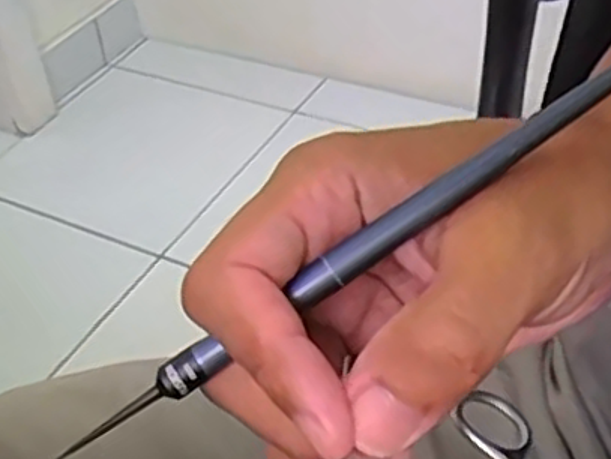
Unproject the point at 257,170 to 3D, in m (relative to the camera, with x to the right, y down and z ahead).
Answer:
(-0.078, -0.096, 1.431)

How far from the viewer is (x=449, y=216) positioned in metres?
0.20

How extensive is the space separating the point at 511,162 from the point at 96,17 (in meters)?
1.56

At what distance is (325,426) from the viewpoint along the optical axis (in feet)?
0.57

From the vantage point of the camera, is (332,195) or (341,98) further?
(341,98)

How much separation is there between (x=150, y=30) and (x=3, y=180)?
17.99 inches

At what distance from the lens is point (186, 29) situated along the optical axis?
1.78m

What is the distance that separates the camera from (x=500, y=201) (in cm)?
19.4

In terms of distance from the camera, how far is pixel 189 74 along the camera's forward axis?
5.750ft

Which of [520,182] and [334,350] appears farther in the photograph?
[334,350]

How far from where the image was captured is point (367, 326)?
0.23 metres

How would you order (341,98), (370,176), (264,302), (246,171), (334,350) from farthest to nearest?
(341,98), (246,171), (334,350), (370,176), (264,302)

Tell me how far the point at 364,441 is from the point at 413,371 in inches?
0.70

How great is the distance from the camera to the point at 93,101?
64.80 inches

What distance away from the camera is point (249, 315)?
0.588 ft

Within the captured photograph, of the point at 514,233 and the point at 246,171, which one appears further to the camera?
the point at 246,171

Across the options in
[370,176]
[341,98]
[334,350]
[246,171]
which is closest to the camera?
[370,176]

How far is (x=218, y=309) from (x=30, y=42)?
158.2 cm

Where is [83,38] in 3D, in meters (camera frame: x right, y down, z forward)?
(-0.413, -0.356, 1.625)

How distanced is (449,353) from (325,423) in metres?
0.03

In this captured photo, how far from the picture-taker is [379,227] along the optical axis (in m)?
0.20

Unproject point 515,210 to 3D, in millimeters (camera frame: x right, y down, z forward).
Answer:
(45, -4, 190)

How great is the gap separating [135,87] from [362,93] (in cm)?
44.0
